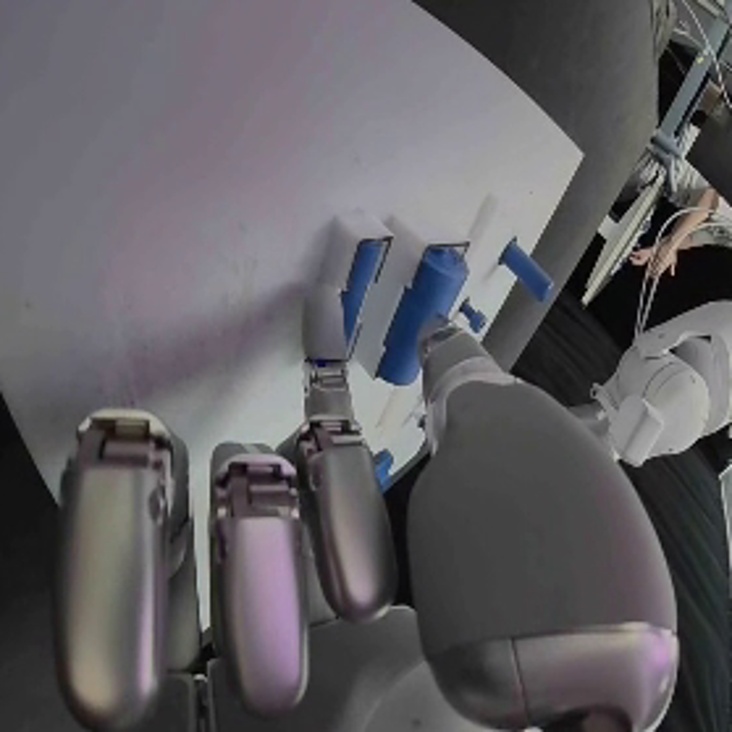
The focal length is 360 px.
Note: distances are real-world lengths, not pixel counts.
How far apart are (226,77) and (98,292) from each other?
54 millimetres

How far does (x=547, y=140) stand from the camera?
0.208 meters

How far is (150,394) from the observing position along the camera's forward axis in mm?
108

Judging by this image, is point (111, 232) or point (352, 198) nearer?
point (111, 232)

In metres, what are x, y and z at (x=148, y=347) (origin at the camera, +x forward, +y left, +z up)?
(0.098, 0.067, 0.006)

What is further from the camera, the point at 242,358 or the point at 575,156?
the point at 575,156

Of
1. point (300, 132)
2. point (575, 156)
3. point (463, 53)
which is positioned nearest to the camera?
point (300, 132)

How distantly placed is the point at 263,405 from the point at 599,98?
0.325m

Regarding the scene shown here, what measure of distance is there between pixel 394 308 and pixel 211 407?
8.8cm

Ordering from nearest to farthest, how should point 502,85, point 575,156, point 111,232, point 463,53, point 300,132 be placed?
point 111,232 < point 300,132 < point 463,53 < point 502,85 < point 575,156

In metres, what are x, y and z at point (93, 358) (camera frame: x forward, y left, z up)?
(0.085, 0.078, 0.003)

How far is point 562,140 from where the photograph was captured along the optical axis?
0.226 m

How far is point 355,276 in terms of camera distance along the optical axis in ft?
0.449

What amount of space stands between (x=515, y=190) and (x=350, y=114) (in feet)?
0.514

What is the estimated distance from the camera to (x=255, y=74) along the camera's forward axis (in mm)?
77

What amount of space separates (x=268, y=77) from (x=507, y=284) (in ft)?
0.977

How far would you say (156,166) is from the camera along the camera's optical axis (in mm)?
73

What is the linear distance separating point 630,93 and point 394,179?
353 mm

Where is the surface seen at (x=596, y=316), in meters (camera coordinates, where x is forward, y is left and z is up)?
(2.297, -1.711, 0.331)

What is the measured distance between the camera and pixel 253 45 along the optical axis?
72 mm

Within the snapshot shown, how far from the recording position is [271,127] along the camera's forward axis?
89mm

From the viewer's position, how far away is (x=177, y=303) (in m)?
0.099

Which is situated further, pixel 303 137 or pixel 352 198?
pixel 352 198
